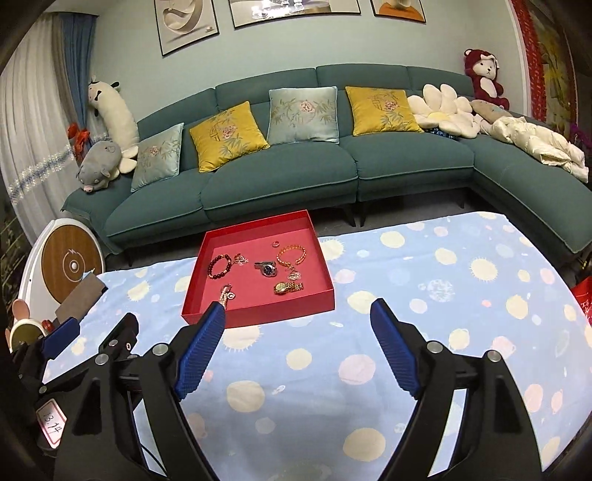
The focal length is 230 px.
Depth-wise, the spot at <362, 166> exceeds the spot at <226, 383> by 25.9 inches.
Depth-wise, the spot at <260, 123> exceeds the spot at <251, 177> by 11.8 inches.
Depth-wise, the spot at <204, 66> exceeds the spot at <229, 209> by 9.9 inches.
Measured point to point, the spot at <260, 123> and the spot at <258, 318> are 49.7 inches apart.
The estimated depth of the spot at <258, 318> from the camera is 12.9 inches.
